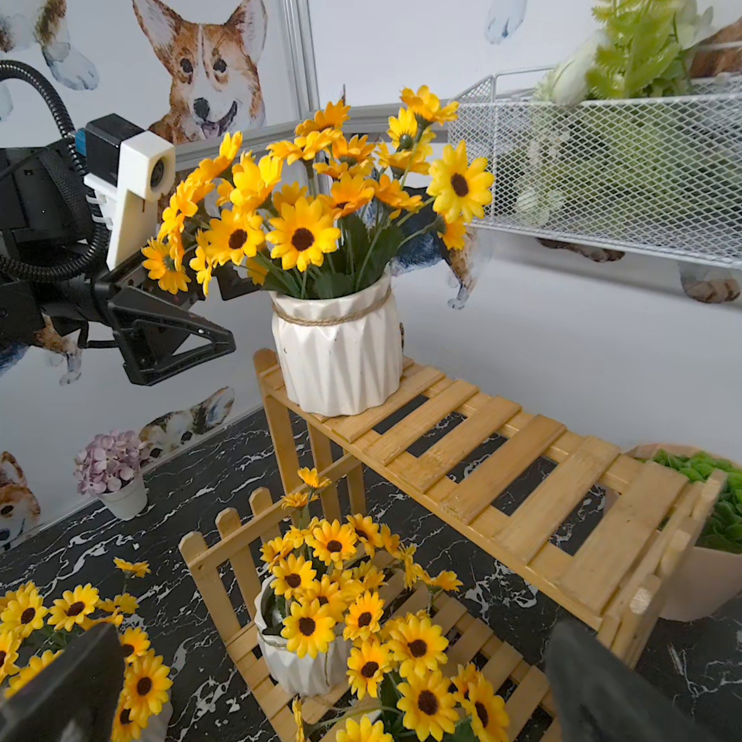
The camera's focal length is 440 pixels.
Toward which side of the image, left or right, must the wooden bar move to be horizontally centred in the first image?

left

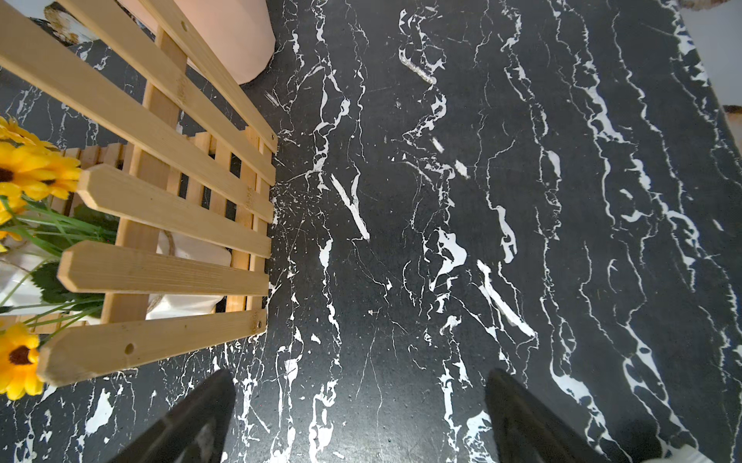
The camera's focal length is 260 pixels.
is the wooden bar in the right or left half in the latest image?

left

